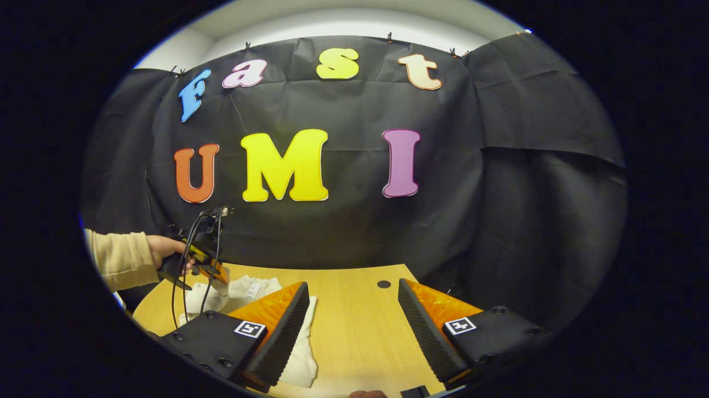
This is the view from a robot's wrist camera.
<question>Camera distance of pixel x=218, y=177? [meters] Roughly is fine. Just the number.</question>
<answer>0.66</answer>
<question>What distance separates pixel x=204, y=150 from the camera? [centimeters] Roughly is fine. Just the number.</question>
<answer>63</answer>
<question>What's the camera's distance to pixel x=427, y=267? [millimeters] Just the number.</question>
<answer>869</answer>
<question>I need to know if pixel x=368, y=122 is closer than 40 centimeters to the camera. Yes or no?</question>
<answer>no</answer>
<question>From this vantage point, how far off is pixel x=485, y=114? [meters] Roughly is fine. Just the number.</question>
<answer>0.64</answer>
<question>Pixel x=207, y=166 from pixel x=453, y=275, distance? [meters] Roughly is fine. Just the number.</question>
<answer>1.47</answer>
